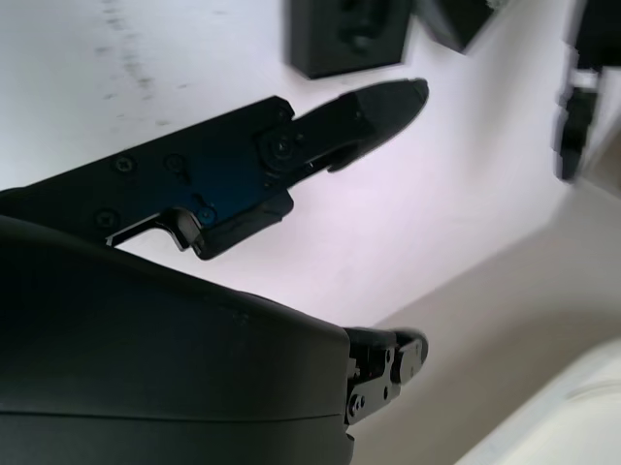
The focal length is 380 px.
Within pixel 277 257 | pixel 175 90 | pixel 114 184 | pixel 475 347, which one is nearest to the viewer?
pixel 114 184

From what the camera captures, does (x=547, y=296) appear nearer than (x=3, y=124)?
No

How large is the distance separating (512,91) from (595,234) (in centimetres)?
87.3

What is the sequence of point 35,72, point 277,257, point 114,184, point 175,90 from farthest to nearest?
point 277,257, point 175,90, point 35,72, point 114,184

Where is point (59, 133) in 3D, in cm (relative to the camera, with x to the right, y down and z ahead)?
(-16.1, -6.2, 23.5)

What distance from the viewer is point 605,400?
785 mm

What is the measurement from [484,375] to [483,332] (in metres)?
0.106

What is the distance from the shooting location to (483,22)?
317 millimetres

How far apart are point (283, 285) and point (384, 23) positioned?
0.325 m

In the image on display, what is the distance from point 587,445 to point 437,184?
627 millimetres

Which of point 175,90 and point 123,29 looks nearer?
point 123,29

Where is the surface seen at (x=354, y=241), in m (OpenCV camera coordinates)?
(0.048, 0.011, 0.514)

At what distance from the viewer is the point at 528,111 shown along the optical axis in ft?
1.742

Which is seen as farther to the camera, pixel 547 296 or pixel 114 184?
pixel 547 296

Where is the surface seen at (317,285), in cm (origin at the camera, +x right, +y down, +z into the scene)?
(-0.1, 7.4, 54.1)

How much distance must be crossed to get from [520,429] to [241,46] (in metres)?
0.674

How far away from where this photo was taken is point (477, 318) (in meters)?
0.936

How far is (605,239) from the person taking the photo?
3.607ft

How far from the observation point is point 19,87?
0.689 feet

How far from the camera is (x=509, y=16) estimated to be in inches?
15.17

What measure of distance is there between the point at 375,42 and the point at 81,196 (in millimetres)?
255

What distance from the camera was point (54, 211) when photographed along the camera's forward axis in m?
0.064

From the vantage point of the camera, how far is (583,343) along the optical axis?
2.921 ft
